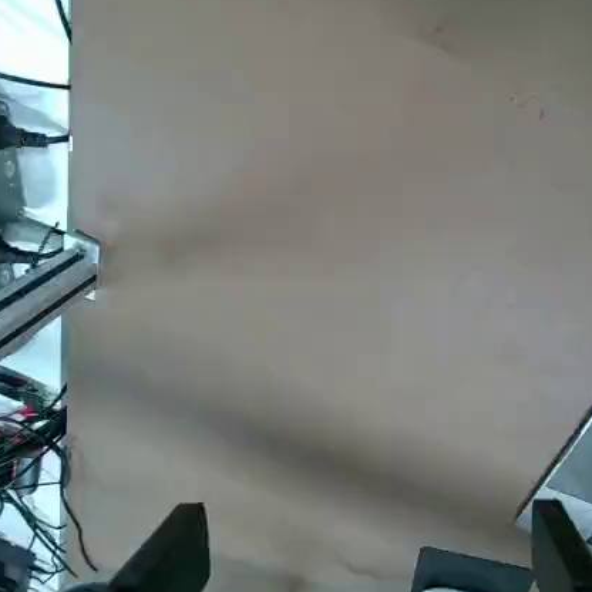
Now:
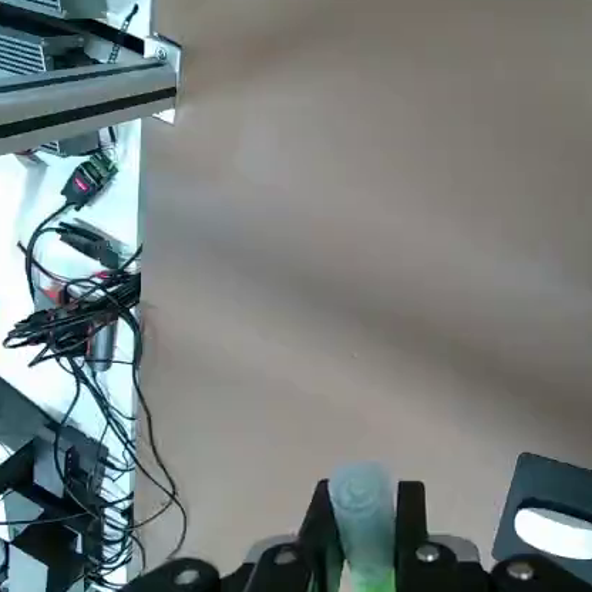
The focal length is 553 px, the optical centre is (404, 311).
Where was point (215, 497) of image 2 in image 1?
hidden
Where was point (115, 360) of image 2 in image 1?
[42, 483]
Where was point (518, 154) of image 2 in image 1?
[400, 337]
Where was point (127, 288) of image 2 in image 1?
[52, 424]
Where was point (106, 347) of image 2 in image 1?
[32, 475]
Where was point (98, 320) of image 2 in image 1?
[24, 457]
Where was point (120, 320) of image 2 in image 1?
[46, 452]
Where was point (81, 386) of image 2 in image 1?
[6, 504]
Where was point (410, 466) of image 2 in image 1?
[329, 560]
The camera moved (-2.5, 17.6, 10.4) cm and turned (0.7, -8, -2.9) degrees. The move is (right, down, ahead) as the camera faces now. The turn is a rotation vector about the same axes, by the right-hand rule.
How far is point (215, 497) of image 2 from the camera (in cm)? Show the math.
Match in image 1: hidden, so can't triangulate
Depth by eye ≈ 89.5 cm
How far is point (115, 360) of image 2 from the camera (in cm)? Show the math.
Match in image 1: (42, 483)
Lens distortion: small
Corrected for the turn = (42, 483) rotated by (-0.7, 8, 2.9) degrees = (135, 462)
Shift in y = 462 − 360 = 102 px
Pixels from centre = 462 − 311 = 151 px
Depth = (focal length × move down − pixels from centre × move ahead) / shift = (553 × 17.6 − 151 × 10.4) / 102 = (9732.8 − 1570.4) / 102 = 8162.4 / 102 = 80.0 cm
